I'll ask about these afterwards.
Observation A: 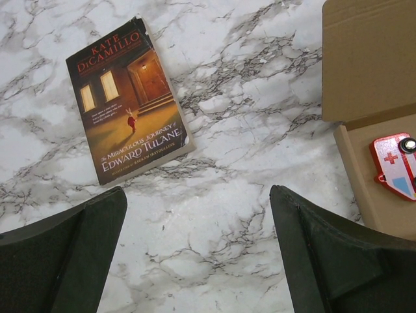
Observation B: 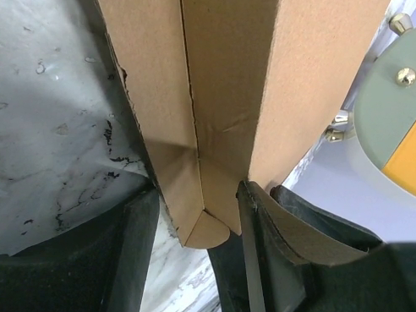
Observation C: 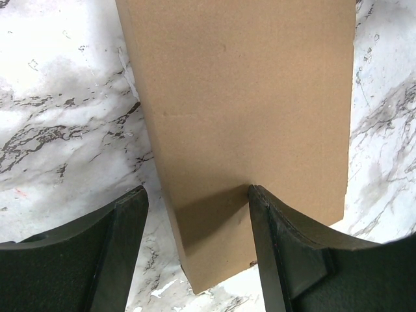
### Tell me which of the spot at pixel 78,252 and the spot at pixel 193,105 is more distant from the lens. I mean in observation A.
the spot at pixel 193,105

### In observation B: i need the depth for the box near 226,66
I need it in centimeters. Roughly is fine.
about 10 centimetres

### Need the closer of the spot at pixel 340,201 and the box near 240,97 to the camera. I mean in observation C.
the box near 240,97

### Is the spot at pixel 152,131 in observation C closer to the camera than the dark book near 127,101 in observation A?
yes

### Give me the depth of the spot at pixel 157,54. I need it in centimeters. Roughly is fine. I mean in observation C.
about 11 centimetres

